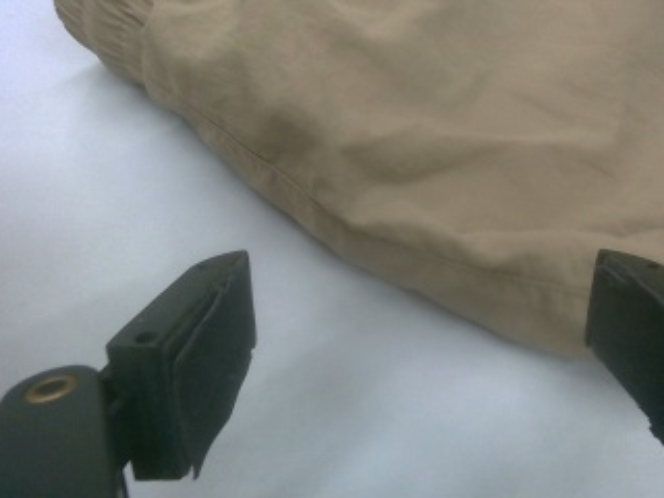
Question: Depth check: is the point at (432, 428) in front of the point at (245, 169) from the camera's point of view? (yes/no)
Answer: yes

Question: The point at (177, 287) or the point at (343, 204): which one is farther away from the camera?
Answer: point at (343, 204)

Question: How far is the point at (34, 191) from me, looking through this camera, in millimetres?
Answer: 169

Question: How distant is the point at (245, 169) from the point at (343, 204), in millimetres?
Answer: 41

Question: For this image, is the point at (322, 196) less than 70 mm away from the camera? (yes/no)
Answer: no

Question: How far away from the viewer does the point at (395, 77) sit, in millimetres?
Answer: 158

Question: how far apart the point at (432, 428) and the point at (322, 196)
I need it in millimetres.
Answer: 80

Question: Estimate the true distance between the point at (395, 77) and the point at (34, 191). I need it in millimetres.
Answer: 134

